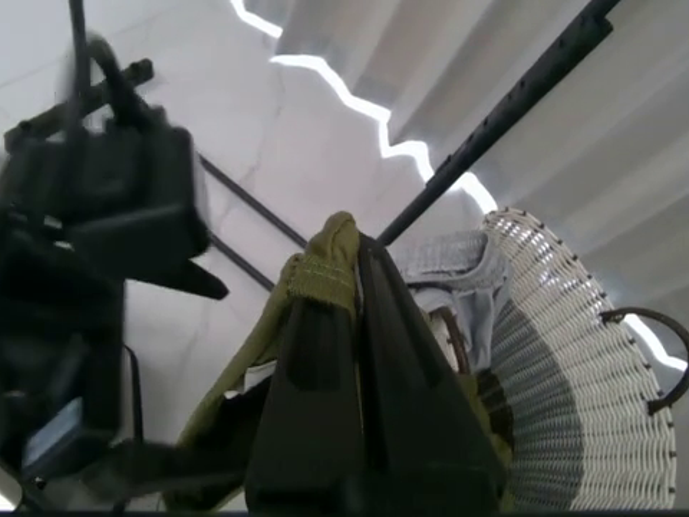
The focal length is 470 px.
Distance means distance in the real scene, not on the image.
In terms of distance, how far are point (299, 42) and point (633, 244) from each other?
1.076m

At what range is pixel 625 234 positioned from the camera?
1264 millimetres

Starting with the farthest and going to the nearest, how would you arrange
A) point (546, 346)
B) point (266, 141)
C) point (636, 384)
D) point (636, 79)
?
point (266, 141)
point (636, 79)
point (546, 346)
point (636, 384)

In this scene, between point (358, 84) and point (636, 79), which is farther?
point (358, 84)

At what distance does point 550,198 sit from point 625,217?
0.182m

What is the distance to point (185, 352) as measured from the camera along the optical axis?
2.922ft

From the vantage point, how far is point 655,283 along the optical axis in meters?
1.311

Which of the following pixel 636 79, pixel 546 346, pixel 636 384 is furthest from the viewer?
pixel 636 79

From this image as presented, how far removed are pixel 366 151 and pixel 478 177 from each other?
0.342 meters

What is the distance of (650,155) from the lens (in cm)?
113.4

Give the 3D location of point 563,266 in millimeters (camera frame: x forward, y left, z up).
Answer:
(768, -344, -12)

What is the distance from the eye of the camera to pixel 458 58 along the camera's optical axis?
1.171 metres

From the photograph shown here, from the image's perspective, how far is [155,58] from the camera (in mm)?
1201

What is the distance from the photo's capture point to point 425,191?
702mm

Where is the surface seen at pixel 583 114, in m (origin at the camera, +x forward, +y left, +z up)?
(1.141, -0.558, 0.339)

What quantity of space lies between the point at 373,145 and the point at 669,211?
751 millimetres

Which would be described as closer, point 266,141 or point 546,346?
point 546,346

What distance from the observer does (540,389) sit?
0.844 m

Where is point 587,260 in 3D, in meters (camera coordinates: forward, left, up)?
(1.365, -0.677, -0.006)

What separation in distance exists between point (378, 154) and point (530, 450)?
2.808 feet

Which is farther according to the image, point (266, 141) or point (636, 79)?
point (266, 141)

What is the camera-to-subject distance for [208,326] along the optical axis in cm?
93.0

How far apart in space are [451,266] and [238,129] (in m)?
0.814
